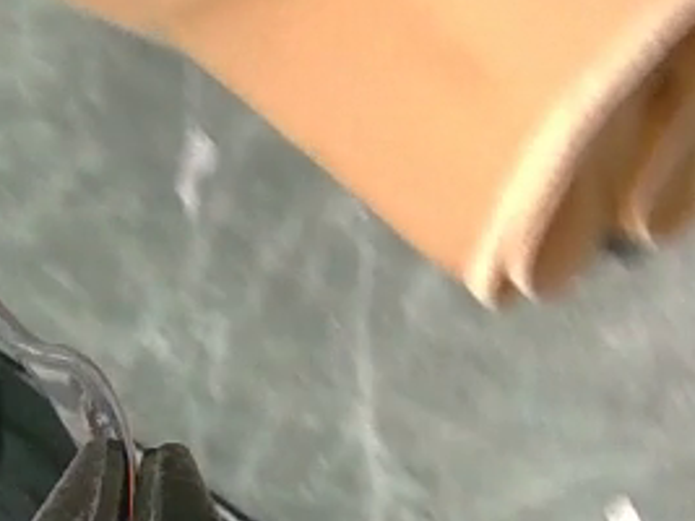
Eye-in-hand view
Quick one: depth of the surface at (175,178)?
about 0.390 m

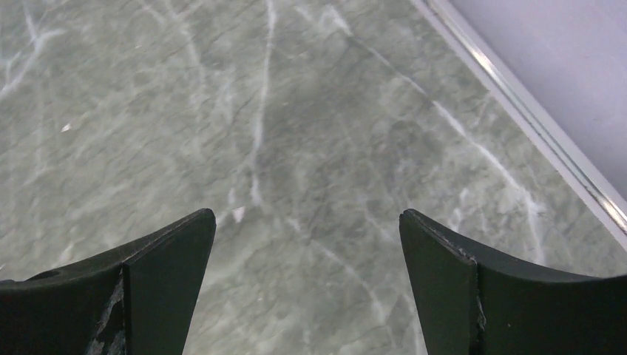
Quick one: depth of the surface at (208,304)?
about 0.191 m

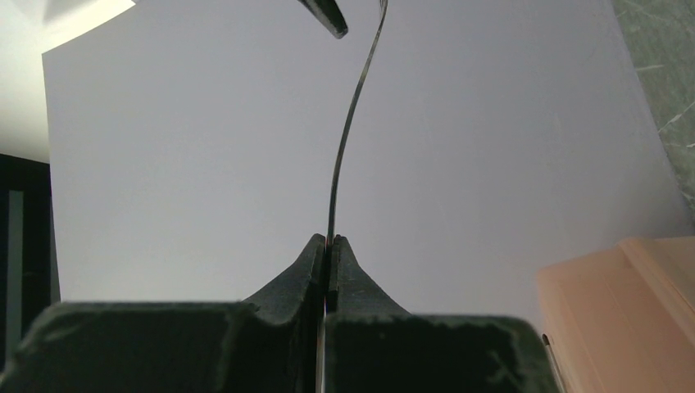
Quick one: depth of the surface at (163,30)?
about 0.792 m

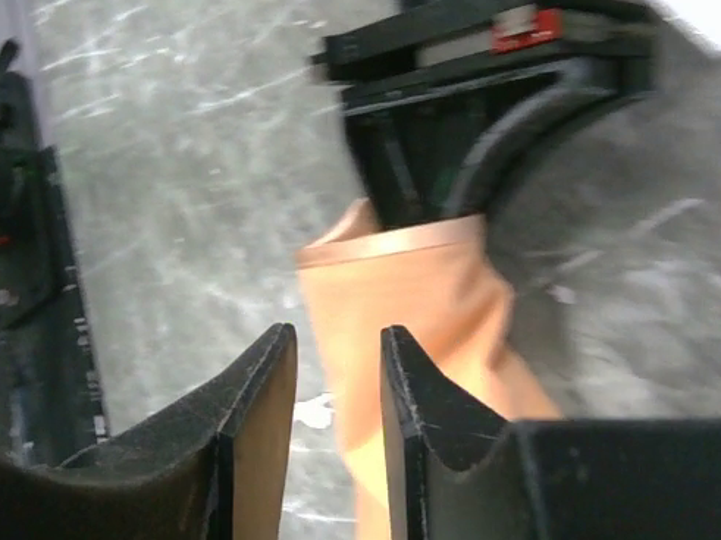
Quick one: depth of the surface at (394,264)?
about 0.239 m

